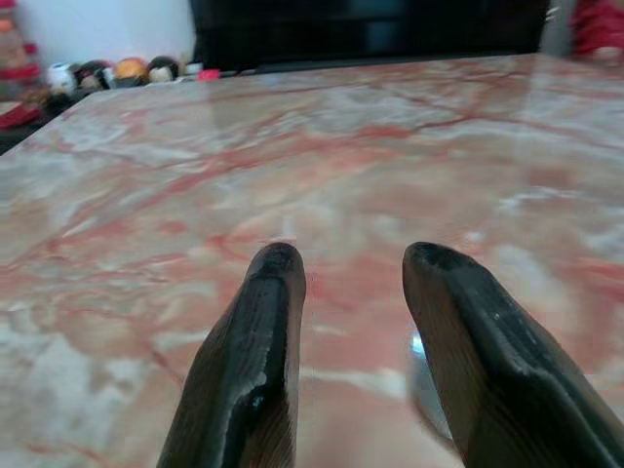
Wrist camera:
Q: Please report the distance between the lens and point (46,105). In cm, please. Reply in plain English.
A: About 124.8 centimeters.
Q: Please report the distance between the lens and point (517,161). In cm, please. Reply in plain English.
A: About 37.7 centimeters.
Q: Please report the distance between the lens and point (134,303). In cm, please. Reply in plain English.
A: About 24.9 centimeters.
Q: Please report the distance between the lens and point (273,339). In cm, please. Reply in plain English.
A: About 6.2 centimeters.
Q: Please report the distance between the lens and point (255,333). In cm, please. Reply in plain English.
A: About 6.3 centimeters.
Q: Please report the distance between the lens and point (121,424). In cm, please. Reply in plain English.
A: About 18.2 centimeters.
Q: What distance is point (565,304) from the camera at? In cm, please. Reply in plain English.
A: It's 22.1 centimeters away.
